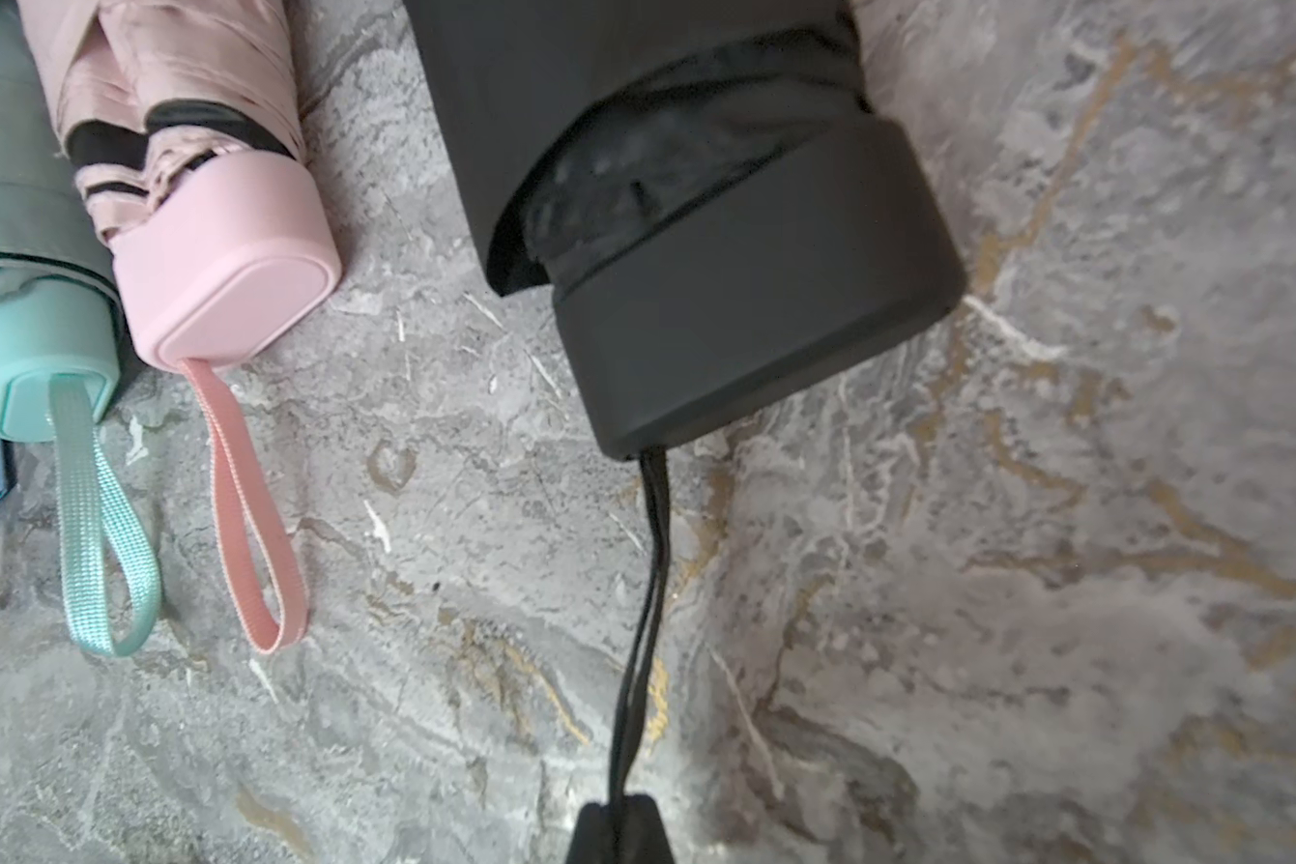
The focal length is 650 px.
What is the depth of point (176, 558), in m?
0.19
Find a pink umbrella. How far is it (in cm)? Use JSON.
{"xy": [153, 19], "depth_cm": 14.1}
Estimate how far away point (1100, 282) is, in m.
0.09
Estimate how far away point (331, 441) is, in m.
0.16
